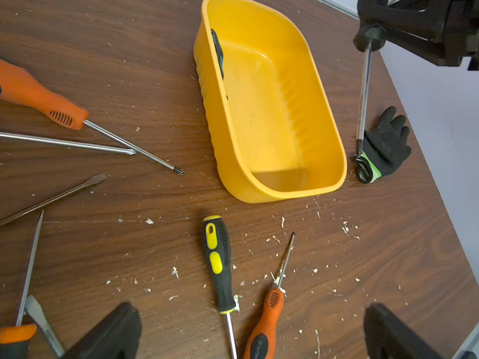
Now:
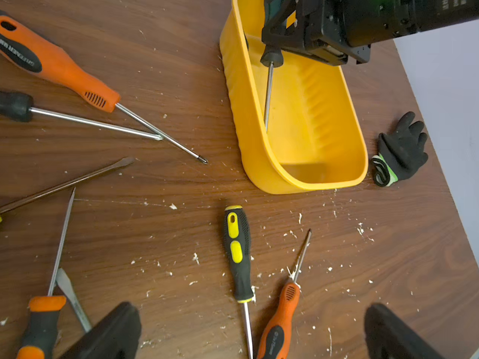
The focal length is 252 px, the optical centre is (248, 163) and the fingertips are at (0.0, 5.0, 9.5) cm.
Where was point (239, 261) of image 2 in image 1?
[219, 271]
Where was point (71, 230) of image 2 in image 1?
[40, 255]
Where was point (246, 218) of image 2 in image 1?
[225, 228]
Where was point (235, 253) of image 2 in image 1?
[215, 264]
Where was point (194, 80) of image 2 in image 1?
[167, 90]
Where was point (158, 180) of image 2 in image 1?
[132, 196]
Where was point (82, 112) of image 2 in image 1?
[48, 132]
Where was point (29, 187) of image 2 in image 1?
out of view
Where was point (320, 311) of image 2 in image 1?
[307, 314]
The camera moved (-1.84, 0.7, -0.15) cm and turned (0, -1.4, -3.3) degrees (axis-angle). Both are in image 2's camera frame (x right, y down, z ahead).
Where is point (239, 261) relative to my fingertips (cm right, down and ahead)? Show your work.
Match in image 1: (219, 271)
Lens distortion: small
Without the rotation = (219, 271) rotated by (0, 1.4, 3.3) degrees = (219, 269)
Disparity in x = 219 - 239 = -20 px
Pixels from centre = 219 - 248 = -29 px
Depth = (focal length · move right - pixels from centre · move ahead) / disparity = (252 · (-1.84) - (-29) · (-0.15)) / (-20) = (-463.68 - 4.35) / (-20) = -468.03 / (-20) = 23.4 cm
Right of the camera ≈ -0.8 cm
Down from the camera ≈ 8.4 cm
From the fingertips = (right, down, depth) - fingertips = (-0.8, 8.4, 23.4) - (0.0, 5.0, 9.5) = (-0.8, 3.4, 13.9) cm
Between the fingers? no
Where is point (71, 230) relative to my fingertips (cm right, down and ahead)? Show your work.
Match in image 1: (40, 255)
Lens distortion: small
Without the rotation = (40, 255) rotated by (0, 1.4, 3.3) degrees = (45, 241)
Disparity in x = 45 - 71 = -26 px
Pixels from centre = 45 - 248 = -203 px
Depth = (focal length · move right - pixels from centre · move ahead) / disparity = (252 · (-1.84) - (-203) · (-0.15)) / (-26) = (-463.68 - 30.45) / (-26) = -494.13 / (-26) = 19.0 cm
Right of the camera ≈ -13.4 cm
Down from the camera ≈ 4.7 cm
From the fingertips = (right, down, depth) - fingertips = (-13.4, 4.7, 19.0) - (0.0, 5.0, 9.5) = (-13.4, -0.3, 9.5) cm
Between the fingers? no
